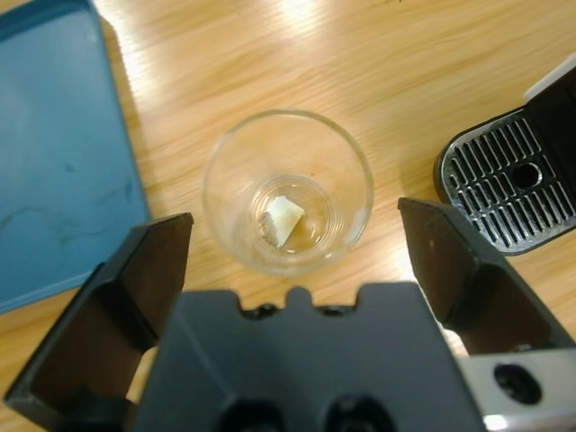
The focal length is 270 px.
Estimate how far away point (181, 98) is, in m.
0.20
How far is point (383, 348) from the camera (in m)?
0.05
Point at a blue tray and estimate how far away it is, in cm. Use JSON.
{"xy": [73, 198], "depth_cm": 19.5}
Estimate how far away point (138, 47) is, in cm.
21.1
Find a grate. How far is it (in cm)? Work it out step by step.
Position in the image: (499, 175)
Endpoints: (472, 130), (535, 246)
Size in the image = √((535 − 472)² + (246 − 130)²) = 132 px
Physical size ≈ 8.2 cm
Distance from the camera = focal length × physical size / size in the image = 270 × 8.2 / 132 = 16.8 cm
